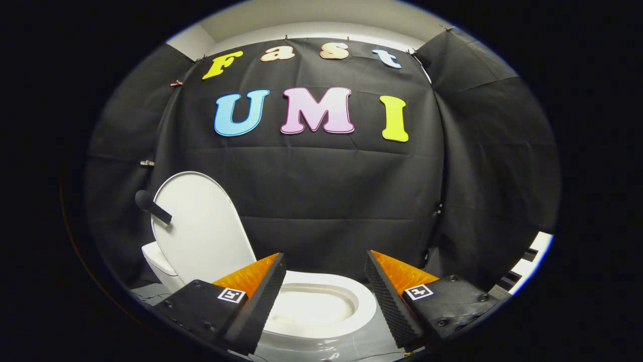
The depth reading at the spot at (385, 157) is 79 centimeters.
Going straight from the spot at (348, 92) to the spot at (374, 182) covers 57 centimeters.
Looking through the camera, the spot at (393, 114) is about 77 centimeters away.
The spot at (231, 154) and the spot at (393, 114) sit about 89 centimeters from each other.
